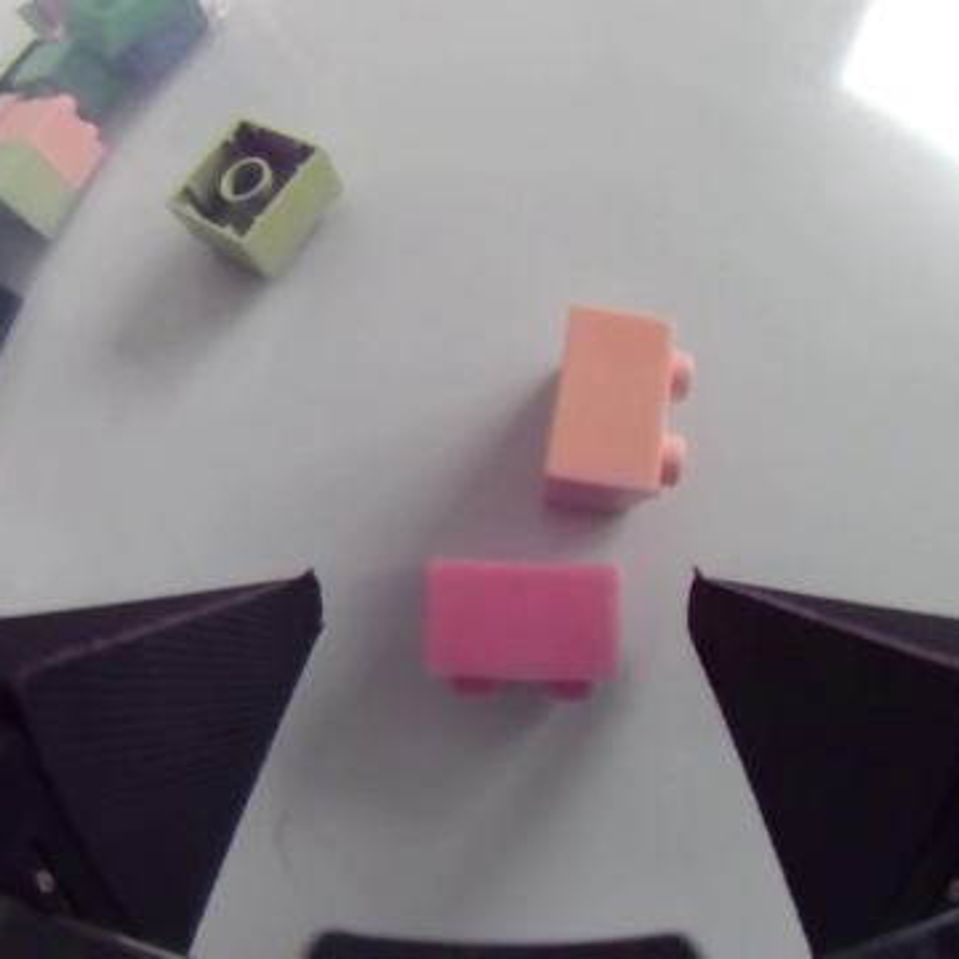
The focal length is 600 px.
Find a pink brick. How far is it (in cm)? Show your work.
Position in the image: (523, 627)
Edge pixels: (427, 625), (619, 631)
Apparent size = sqrt((619 - 427)^2 + (631 - 625)^2) = 192 px
Actual size ≈ 3.1 cm
Distance from the camera = focal length * actual size / apparent size = 600 * 3.1 / 192 = 9.7 cm
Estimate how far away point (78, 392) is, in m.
0.142
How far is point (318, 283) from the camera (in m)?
0.144
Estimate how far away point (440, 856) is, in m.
0.111
